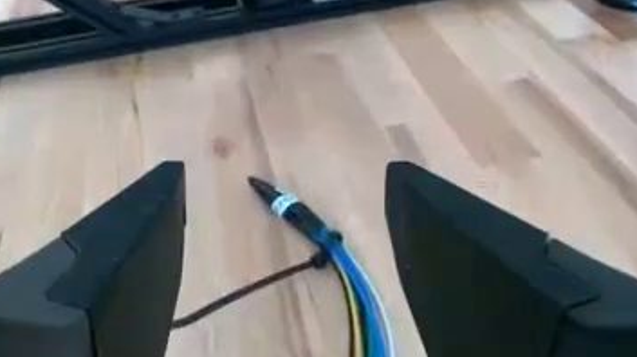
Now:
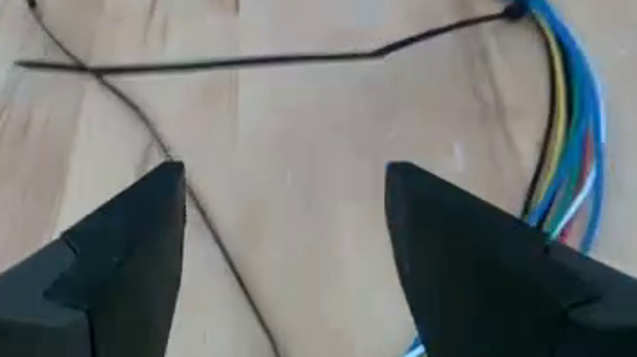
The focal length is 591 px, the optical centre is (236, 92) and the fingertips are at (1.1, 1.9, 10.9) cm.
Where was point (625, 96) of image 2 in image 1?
[410, 341]
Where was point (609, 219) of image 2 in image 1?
out of view
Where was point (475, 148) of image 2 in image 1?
out of view
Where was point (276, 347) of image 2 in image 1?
out of view
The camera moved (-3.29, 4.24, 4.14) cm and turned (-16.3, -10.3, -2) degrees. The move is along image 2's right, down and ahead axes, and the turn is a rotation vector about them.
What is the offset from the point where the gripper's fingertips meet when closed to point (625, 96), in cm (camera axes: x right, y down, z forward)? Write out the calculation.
Match in image 1: (410, 341)
Lens distortion: small
Without the rotation = (410, 341) rotated by (16.3, 10.3, 2) degrees = (509, 177)
Parallax in x = 509 - 625 = -116 px
Pixels from centre = 509 - 236 = 273 px
Depth = (focal length · move right - pixels from centre · move ahead) / parallax = (591 · (-3.29) - 273 · 4.14) / (-116) = (-1944.39 - 1130.22) / (-116) = -3074.61 / (-116) = 26.5 cm
Right of the camera ≈ 17.7 cm
Down from the camera ≈ 0.2 cm
Offset = (right, down, depth) - fingertips = (17.7, 0.2, 26.5) - (1.1, 1.9, 10.9) = (16.6, -1.7, 15.6) cm
Between the fingers? no
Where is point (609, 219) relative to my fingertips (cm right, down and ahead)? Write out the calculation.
Match in image 1: out of view, so can't triangulate
Depth by eye ≈ 22.6 cm
Right of the camera = (x - centre x) · depth / focal length = (609 - 236) · 22.6 / 591 = 14.3 cm
Down from the camera = (y - centre y) · depth / focal length = (219 - 92) · 22.6 / 591 = 4.9 cm
Offset = (right, down, depth) - fingertips = (14.3, 4.9, 22.6) - (1.1, 1.9, 10.9) = (13.2, 3.0, 11.7) cm
Between the fingers? no
